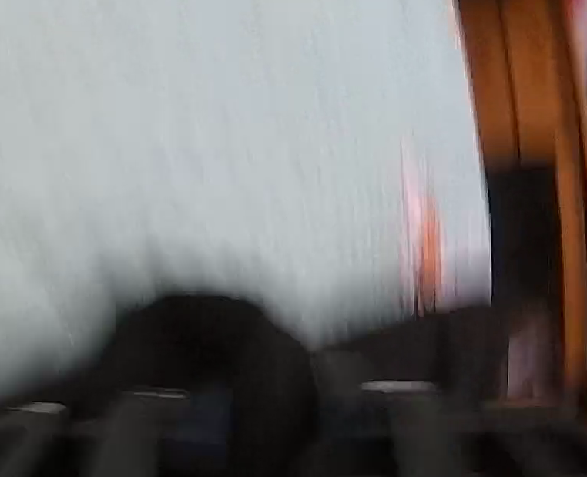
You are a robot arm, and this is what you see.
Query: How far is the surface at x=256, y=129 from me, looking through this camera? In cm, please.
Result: 24.6 cm
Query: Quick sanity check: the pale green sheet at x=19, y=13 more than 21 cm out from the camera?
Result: No
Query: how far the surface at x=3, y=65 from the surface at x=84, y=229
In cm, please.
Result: 5.0 cm
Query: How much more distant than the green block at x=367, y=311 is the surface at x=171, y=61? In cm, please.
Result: Green block not visible
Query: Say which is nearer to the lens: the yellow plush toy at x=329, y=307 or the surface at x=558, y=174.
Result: Not in view
